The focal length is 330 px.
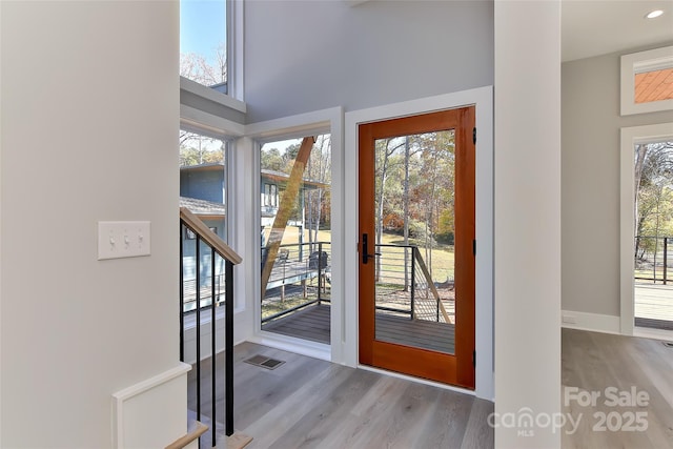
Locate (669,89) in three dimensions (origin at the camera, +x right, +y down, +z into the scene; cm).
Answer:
(341, -138, 334)

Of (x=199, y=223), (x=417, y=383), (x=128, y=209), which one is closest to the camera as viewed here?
(x=128, y=209)

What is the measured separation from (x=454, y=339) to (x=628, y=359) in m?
1.77

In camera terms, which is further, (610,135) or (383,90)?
(610,135)

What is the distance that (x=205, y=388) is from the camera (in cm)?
243

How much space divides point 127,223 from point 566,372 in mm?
3233

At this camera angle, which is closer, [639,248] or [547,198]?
[547,198]

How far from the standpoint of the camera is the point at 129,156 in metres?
1.20

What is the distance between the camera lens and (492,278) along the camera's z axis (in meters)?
2.25

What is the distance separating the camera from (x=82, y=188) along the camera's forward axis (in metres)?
1.08

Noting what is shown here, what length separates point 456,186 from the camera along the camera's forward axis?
2.39 meters

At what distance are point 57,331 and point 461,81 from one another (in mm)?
2590

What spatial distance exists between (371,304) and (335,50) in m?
2.21

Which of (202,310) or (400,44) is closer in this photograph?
(400,44)

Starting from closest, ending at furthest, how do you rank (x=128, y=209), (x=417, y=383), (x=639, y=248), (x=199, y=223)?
(x=128, y=209) < (x=199, y=223) < (x=417, y=383) < (x=639, y=248)

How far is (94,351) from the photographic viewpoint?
1.11 metres

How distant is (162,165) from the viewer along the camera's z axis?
1304 mm

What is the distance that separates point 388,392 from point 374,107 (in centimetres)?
218

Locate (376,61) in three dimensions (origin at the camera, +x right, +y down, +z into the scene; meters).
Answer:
(0.33, -1.33, 2.66)

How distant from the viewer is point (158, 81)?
1.29 m

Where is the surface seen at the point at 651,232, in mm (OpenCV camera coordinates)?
(3563, 95, 3688)

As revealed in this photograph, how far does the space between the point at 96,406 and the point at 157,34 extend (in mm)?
1388

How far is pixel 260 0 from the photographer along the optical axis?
3.28 metres
